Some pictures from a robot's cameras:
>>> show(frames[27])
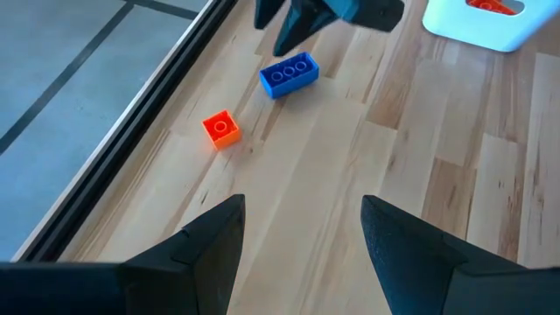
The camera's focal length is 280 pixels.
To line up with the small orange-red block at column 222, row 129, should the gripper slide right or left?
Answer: left
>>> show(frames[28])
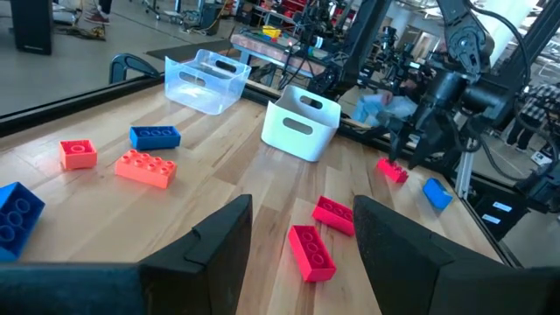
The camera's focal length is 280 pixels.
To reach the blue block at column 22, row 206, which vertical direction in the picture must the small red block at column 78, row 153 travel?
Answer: down
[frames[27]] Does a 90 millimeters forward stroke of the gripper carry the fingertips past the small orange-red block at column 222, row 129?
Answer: no
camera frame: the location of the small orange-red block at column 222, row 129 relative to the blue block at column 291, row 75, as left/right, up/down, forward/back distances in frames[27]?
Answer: left by 77 millimeters, down by 67 millimeters, back by 16 millimeters
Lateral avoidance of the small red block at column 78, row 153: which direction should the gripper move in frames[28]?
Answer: right
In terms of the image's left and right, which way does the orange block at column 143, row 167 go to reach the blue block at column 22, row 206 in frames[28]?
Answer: left
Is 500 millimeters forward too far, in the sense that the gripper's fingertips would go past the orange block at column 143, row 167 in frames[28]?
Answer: yes
